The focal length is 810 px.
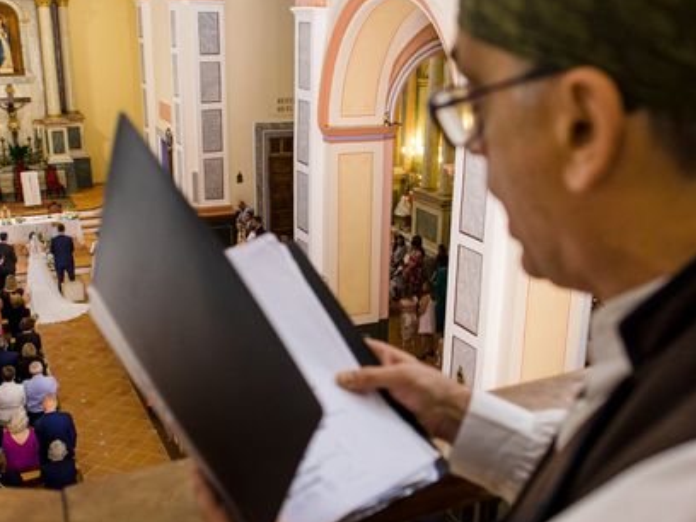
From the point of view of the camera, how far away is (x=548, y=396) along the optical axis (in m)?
1.38

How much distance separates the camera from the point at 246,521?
2.89 feet

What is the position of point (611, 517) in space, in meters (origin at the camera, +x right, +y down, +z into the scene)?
(0.19, 0.19, 0.59)

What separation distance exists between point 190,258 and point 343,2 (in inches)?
317

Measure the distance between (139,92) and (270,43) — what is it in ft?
20.3

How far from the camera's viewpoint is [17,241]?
13.8 meters

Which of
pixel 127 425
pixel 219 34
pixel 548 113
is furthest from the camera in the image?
pixel 219 34

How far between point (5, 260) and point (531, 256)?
10715mm

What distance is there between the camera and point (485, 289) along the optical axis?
256 inches

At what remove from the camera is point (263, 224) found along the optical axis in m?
13.7

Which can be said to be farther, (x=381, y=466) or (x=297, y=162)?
(x=297, y=162)

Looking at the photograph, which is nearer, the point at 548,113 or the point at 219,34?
the point at 548,113

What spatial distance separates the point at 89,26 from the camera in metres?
17.5

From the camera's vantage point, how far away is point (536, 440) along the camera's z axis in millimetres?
1231

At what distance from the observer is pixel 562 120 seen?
0.83 m

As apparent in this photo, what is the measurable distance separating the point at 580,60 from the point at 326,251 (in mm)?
8779

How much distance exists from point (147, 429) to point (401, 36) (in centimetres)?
503

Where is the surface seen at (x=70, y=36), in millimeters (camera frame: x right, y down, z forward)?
(-5946, -4805, 17369)

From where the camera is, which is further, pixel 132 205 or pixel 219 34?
pixel 219 34

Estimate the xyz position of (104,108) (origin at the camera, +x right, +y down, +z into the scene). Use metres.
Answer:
(-5.44, -3.41, 18.10)

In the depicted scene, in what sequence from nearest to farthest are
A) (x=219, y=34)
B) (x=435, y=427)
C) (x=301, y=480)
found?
1. (x=301, y=480)
2. (x=435, y=427)
3. (x=219, y=34)

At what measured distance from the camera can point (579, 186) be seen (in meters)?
0.84

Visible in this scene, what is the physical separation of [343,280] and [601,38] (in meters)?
9.06
